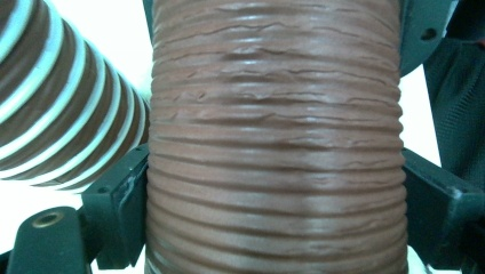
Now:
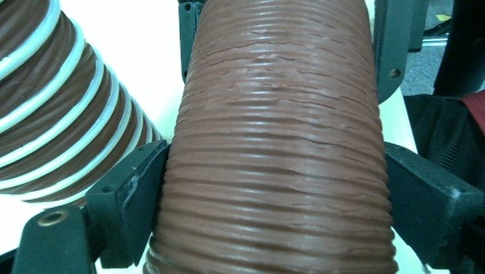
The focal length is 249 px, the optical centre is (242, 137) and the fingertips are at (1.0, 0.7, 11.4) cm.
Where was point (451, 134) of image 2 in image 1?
[464, 81]
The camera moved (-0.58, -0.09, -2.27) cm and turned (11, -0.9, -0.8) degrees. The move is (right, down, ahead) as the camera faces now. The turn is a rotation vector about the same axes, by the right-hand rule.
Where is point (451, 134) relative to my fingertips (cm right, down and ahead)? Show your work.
In image 1: (464, 81)
Lens distortion: small
With the camera's turn undone = (464, 81) rotated by (-11, 0.9, 0.8) degrees = (466, 132)
Shift in x = 466 - 451 = 15 px
Pixels from centre = 466 - 242 = 224 px
Depth = (focal length · move right - pixels from centre · move ahead) / shift = (249 · (-0.58) - 224 · (-2.27)) / 15 = (-144.42 - (-508.48)) / 15 = 364.06 / 15 = 24.3 cm
Right of the camera ≈ 20.6 cm
Down from the camera ≈ -0.3 cm
Offset = (right, down, depth) - fingertips = (20.6, -0.3, 24.3) - (1.0, 0.7, 11.4) = (19.6, -1.0, 12.9) cm
Between the fingers? no
